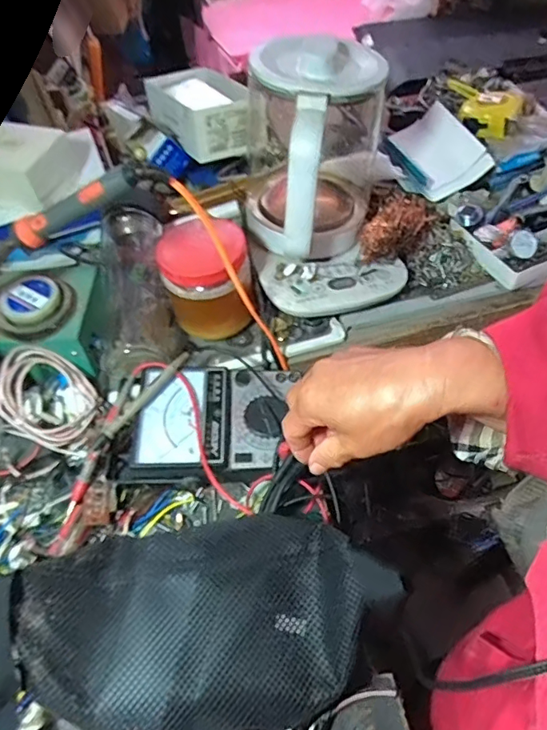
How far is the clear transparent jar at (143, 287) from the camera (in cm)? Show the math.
Edges: (117, 206), (115, 389)
Physical size ~ 20.2 cm
Size in pixels = sqrt((117 - 115)**2 + (389 - 206)**2) = 183 px
Focal length ~ 510 px
Distance from the camera = focal length * physical size / size in pixels = 510 * 20.2 / 183 = 56.3 cm
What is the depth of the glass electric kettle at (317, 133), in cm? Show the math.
Edges: (318, 34), (314, 260)
Physical size ~ 24.4 cm
Size in pixels = sqrt((318 - 314)**2 + (260 - 34)**2) = 226 px
Distance from the camera = focal length * physical size / size in pixels = 510 * 24.4 / 226 = 55.1 cm
